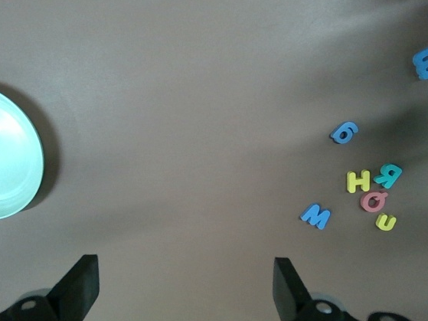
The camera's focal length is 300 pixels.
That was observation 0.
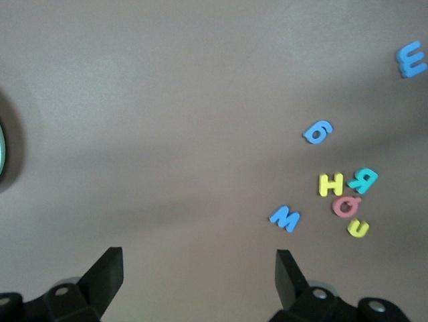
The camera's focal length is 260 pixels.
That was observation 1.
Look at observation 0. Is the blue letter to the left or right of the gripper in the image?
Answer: right
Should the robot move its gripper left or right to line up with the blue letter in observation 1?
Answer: right
